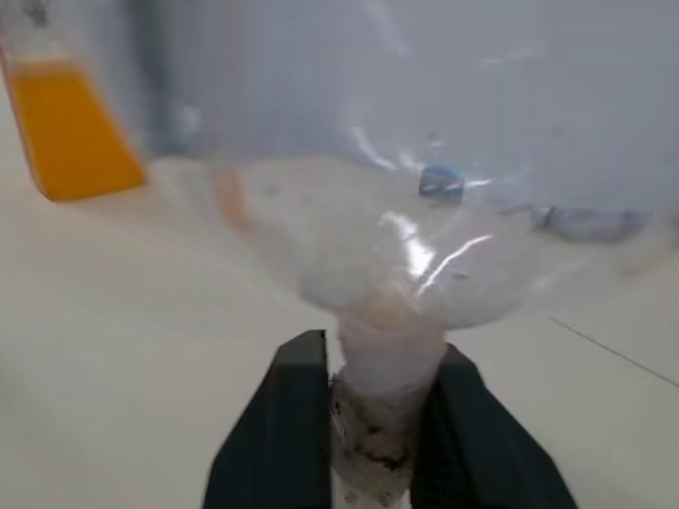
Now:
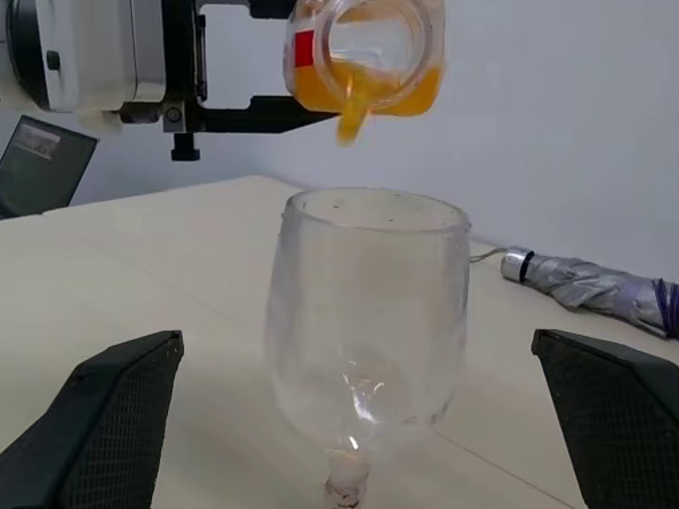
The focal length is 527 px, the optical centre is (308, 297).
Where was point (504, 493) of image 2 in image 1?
[677, 418]
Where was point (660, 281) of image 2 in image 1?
out of view
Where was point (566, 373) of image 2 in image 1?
on the gripper
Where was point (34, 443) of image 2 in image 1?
on the gripper
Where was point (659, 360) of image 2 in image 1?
on the gripper
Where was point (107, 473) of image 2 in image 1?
on the gripper
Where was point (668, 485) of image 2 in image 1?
on the gripper
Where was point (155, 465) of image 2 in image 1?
on the gripper
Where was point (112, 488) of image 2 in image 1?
on the gripper
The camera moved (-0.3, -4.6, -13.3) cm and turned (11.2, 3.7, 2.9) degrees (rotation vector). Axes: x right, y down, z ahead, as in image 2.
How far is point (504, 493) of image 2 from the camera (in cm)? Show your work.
In image 1: (677, 418)
Lens distortion: small
With the camera's turn undone = (677, 418) rotated by (-11.2, -3.7, -2.9) degrees = (657, 506)
Shift in x = 657 - 504 = 153 px
Pixels from centre = 657 - 308 = 349 px
Depth = (focal length × move right - pixels from centre × move ahead) / shift = (527 × (-0.3) - 349 × (-13.3)) / 153 = (-158.1 - (-4641.7)) / 153 = 4483.6 / 153 = 29.3 cm
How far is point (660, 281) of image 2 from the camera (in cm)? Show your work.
In image 1: out of view, so can't triangulate
Estimated depth ≈ 49.0 cm
